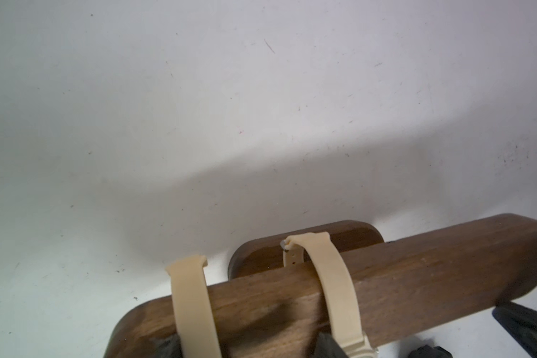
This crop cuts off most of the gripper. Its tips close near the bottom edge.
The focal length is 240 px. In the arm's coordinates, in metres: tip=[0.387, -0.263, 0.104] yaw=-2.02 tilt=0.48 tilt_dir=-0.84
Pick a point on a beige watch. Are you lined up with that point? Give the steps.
Beige watch: pixel (199, 334)
Spot straight below the gripper: (250, 344)
Offset right in the image ≈ -0.020 m
Offset up in the image ≈ 0.009 m
Image right, in the arm's axes = (cos(yaw), sin(yaw)) = (cos(-2.02), sin(-2.02)) = (-0.434, -0.901)
Image up, in the arm's axes = (-sin(yaw), cos(yaw)) = (0.901, -0.434)
Move = offset right × image right + offset up × image up = -0.020 × (-0.434, -0.901) + 0.009 × (0.901, -0.434) = (0.017, 0.014) m
New position = tip + move = (0.387, -0.263) + (0.017, 0.014) = (0.404, -0.249) m
Distance to move = √(0.017² + 0.014²) = 0.022 m
Lined up (within 0.02 m)? 0.022 ≥ 0.02, so no
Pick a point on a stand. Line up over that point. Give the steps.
Stand: pixel (395, 290)
Spot straight below the gripper: (250, 344)
Offset right in the image ≈ 0.070 m
Offset up in the image ≈ 0.015 m
Image right, in the arm's axes = (cos(yaw), sin(yaw)) = (cos(-2.02), sin(-2.02)) = (-0.434, -0.901)
Image up, in the arm's axes = (-sin(yaw), cos(yaw)) = (0.901, -0.434)
Move = offset right × image right + offset up × image up = 0.070 × (-0.434, -0.901) + 0.015 × (0.901, -0.434) = (-0.017, -0.070) m
New position = tip + move = (0.387, -0.263) + (-0.017, -0.070) = (0.370, -0.333) m
Distance to move = √((-0.017)² + (-0.070)²) = 0.072 m
Lined up before the move (within 0.02 m)? 0.072 ≥ 0.02, so no
